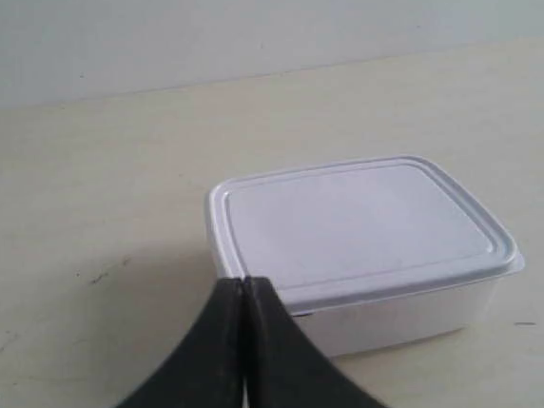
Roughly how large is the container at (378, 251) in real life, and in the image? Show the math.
True size ≈ 18.1 cm
Edges: (225, 276), (506, 231)
Size in pixels = √((506 − 225)² + (276 − 231)²) = 285 px
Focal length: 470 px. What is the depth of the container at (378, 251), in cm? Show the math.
Depth = focal length × true size ÷ size in pixels = 470 × 18.1 ÷ 285 = 29.8 cm
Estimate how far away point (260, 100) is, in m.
0.621
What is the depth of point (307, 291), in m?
0.265
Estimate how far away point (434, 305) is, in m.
0.292
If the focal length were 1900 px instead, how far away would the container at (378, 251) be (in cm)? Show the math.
Depth = focal length × true size ÷ size in pixels = 1900 × 18.1 ÷ 285 = 120.7 cm
